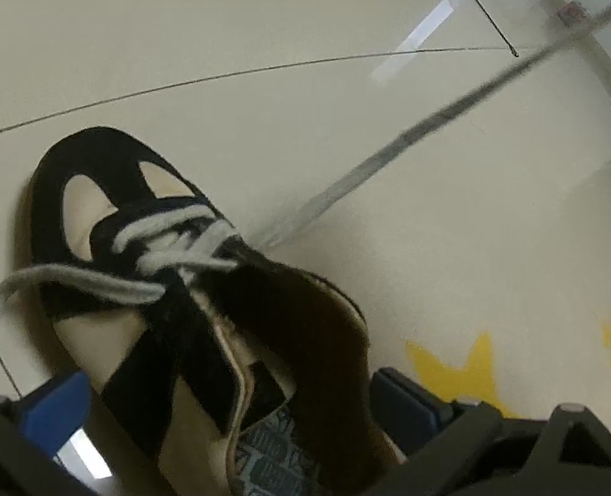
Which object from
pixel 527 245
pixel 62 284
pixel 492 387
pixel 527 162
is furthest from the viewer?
pixel 527 162

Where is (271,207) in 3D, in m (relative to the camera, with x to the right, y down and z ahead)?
(-0.022, -0.027, 0.316)

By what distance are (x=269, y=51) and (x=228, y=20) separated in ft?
0.15

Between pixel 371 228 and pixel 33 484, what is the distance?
0.32 m

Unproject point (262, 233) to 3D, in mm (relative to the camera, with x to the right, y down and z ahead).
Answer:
(-27, -9, 301)

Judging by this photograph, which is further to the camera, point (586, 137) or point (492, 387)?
point (586, 137)

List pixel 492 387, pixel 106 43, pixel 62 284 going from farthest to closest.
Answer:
pixel 492 387
pixel 106 43
pixel 62 284

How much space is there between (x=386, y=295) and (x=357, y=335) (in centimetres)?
16.6

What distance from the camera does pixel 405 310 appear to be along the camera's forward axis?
0.35 metres

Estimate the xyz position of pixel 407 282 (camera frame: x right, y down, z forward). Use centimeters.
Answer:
(7.9, 2.5, 36.2)

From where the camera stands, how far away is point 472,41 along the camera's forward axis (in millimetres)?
819

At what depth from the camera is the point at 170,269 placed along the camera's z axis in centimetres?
17.3

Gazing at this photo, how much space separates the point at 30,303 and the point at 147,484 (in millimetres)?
102

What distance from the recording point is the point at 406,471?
7.3 cm

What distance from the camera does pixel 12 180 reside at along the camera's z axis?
22.0 centimetres

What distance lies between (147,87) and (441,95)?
403mm

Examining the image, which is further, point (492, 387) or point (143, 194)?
point (492, 387)

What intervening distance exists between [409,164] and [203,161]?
219 mm

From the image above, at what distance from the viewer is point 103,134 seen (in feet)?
0.72

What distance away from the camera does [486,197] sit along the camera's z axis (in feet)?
1.68

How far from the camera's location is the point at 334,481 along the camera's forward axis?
0.21m

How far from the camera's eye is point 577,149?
93.5cm

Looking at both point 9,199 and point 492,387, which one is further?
point 492,387
